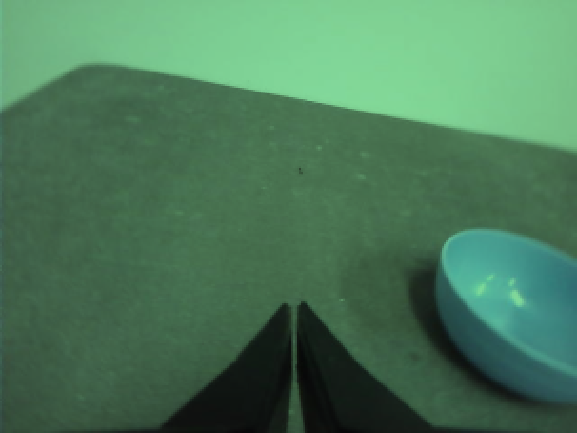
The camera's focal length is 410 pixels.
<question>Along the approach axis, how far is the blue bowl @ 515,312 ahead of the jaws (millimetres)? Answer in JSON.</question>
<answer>{"estimate_mm": 168}</answer>
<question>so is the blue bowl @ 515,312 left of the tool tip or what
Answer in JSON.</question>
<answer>{"estimate": false}</answer>
